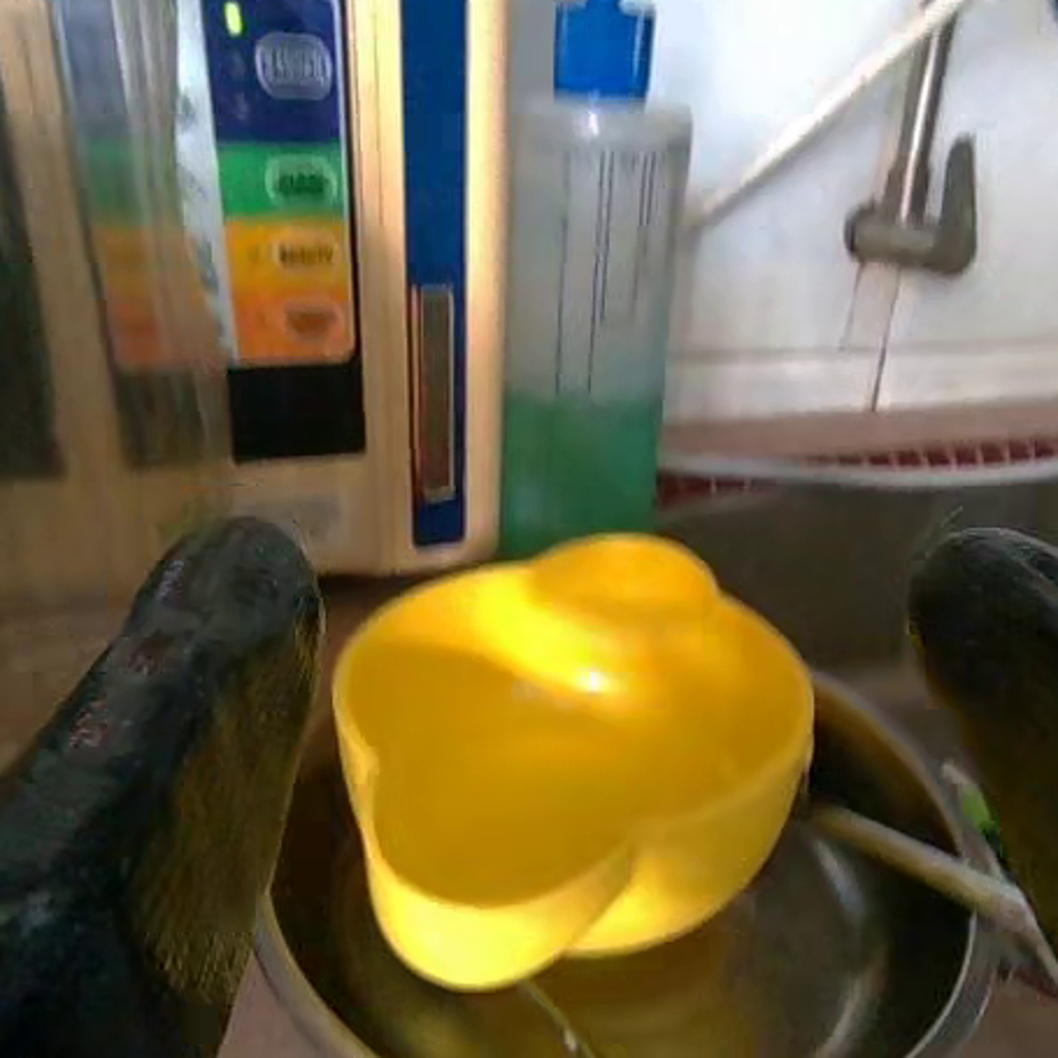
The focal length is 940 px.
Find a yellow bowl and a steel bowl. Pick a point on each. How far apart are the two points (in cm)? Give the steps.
Yellow bowl: pixel (577, 731), depth ≈ 25.7 cm
Steel bowl: pixel (840, 970), depth ≈ 20.4 cm
Difference in the image plane ≈ 6.9 cm
Depth difference = 25.7 − 20.4 = 5.3 cm
Total distance = √(difference in the image plane² + depth difference²) = √(6.9² + 5.3²) = 8.7 cm
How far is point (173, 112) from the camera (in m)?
0.243
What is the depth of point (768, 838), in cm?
20.2
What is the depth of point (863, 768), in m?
0.245
